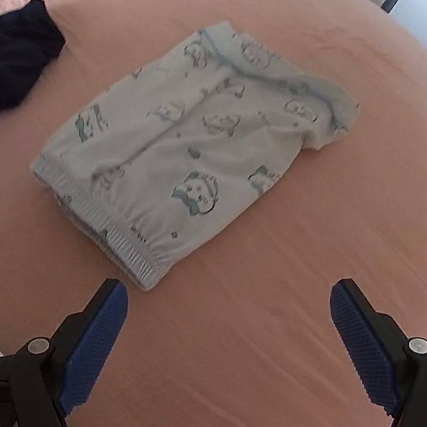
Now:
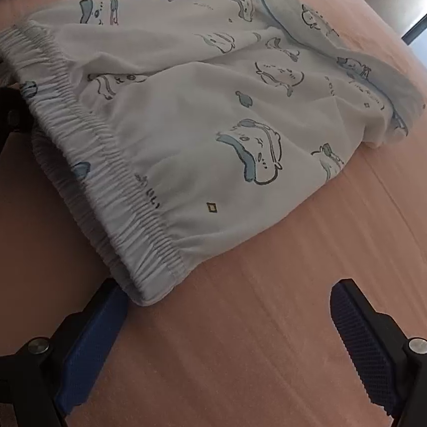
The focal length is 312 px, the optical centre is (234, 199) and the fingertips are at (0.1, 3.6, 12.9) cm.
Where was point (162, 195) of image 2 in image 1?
[146, 235]
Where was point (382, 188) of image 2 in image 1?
[325, 182]
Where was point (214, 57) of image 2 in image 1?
[170, 127]
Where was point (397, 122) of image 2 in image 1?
[335, 124]
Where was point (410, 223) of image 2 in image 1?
[357, 204]
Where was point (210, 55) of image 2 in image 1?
[166, 128]
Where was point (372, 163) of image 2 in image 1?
[318, 161]
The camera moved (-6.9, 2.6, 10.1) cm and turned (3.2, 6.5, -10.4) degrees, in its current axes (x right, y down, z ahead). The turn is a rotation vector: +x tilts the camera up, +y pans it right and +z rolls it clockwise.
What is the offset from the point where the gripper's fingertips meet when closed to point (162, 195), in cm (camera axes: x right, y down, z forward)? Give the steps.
Same point in image 1: (146, 235)
Lens distortion: small
Corrected for the turn = (146, 235) rotated by (-3.2, -6.5, 10.4) degrees = (99, 234)
Shift in x = 99 - 162 = -63 px
Pixels from centre = 99 - 234 = -135 px
Depth = (focal length * move right - pixels from centre * move ahead) / shift = (312 * (-6.9) - (-135) * 10.1) / (-63) = (-2152.8 - (-1363.5)) / (-63) = -789.3 / (-63) = 12.5 cm
Right of the camera = (x - centre x) * depth / focal length = (162 - 234) * 12.5 / 312 = -2.9 cm
Down from the camera = (y - centre y) * depth / focal length = (195 - 199) * 12.5 / 312 = -0.2 cm
From the fingertips = (right, down, depth) - fingertips = (-2.9, -0.2, 12.5) - (0.1, 3.6, 12.9) = (-3.0, -3.8, -0.4) cm
Between the fingers? no
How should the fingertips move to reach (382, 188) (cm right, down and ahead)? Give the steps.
Same point in image 1: (325, 182)
Lens distortion: too large to triangulate
Estimated depth ≈ 27.2 cm
Right of the camera ≈ 14.0 cm
Down from the camera ≈ -1.1 cm
From the fingertips = (right, down, depth) - fingertips = (14.0, -1.1, 27.2) - (0.1, 3.6, 12.9) = (13.9, -4.7, 14.3) cm
Between the fingers? no
